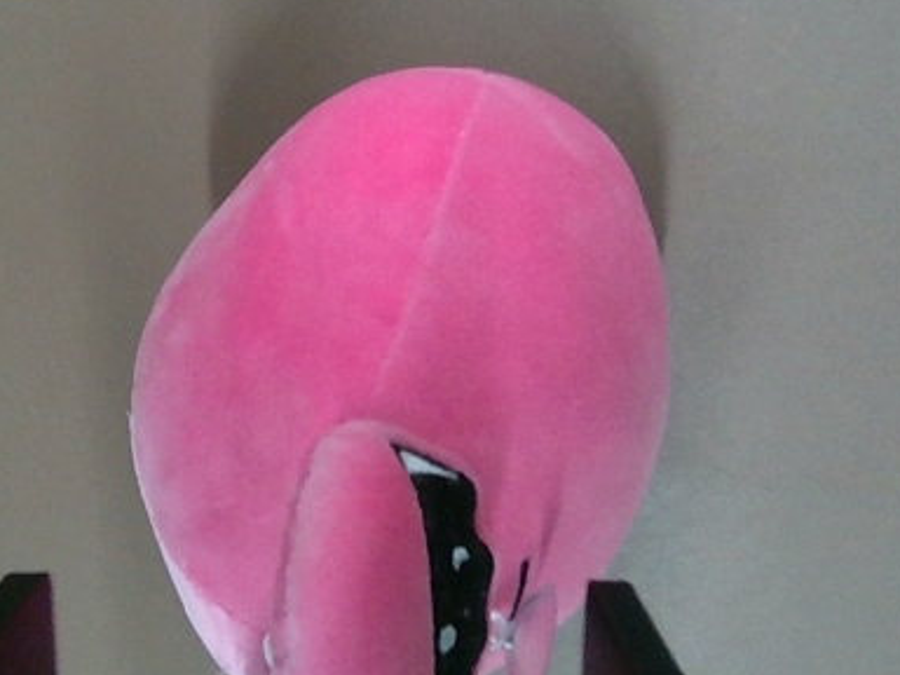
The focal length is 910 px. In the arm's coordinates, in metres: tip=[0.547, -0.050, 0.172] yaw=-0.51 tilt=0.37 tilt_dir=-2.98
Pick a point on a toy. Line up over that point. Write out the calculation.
Toy: pixel (399, 401)
Where the gripper would land: (319, 637)
Offset right in the image ≈ 0.008 m
Offset up in the image ≈ 0.035 m
Image right, in the arm's axes = (cos(yaw), sin(yaw)) = (cos(-0.51), sin(-0.51)) = (0.873, -0.488)
Image up, in the arm's axes = (-sin(yaw), cos(yaw)) = (0.488, 0.873)
Move = offset right · image right + offset up · image up = 0.008 · (0.873, -0.488) + 0.035 · (0.488, 0.873) = (0.024, 0.027) m
Goal = tip + move = (0.547, -0.050) + (0.024, 0.027) = (0.571, -0.023) m
Distance to move = √(0.024² + 0.027²) = 0.036 m
Lined up already (within 0.02 m)? 0.036 ≥ 0.02, so no
